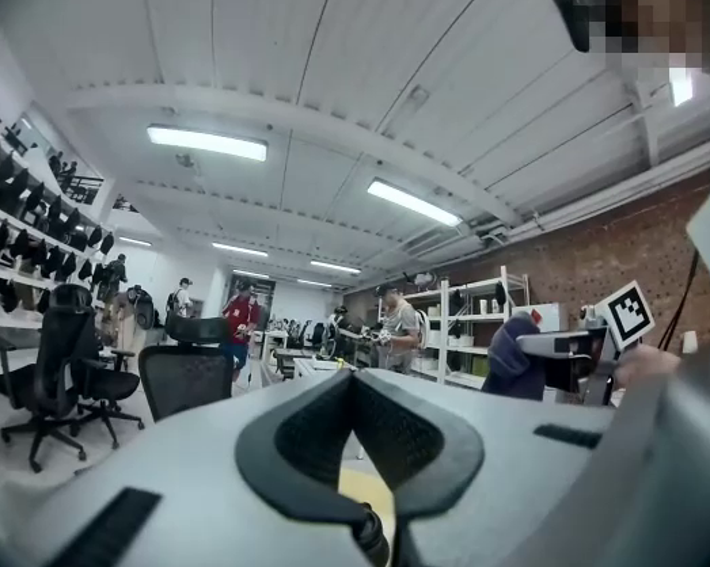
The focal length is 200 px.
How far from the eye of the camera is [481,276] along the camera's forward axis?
3.02 m

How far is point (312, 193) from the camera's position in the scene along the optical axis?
8.751 feet

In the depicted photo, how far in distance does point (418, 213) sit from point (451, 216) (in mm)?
830

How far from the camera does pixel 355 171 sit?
2176 mm

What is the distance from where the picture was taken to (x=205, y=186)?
2.49 metres

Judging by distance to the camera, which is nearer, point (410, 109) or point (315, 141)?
point (410, 109)

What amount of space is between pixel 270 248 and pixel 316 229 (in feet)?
6.29

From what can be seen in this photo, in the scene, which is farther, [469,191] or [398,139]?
[469,191]

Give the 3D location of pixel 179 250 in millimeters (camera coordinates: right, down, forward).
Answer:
(-4211, -744, 3973)

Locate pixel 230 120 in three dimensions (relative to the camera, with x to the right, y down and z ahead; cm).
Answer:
(-120.0, -155.8, 142.8)

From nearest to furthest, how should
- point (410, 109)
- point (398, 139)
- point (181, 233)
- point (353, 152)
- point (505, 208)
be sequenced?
point (410, 109)
point (398, 139)
point (353, 152)
point (505, 208)
point (181, 233)

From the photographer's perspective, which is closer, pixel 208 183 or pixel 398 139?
pixel 398 139

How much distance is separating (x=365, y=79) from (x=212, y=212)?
353.4 centimetres

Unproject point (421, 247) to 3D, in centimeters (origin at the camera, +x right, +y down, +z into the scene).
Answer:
(122.8, -65.6, 363.7)

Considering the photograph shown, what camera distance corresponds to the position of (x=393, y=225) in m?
3.39

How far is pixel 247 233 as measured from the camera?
165.40 inches

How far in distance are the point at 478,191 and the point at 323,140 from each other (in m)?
1.84

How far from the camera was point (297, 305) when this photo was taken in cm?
542.5

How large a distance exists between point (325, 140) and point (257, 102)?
0.74m

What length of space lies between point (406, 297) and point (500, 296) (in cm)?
189.0

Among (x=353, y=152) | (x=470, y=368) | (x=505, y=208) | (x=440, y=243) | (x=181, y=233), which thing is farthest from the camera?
(x=181, y=233)

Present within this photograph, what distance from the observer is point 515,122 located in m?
1.20

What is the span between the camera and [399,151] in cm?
168.0
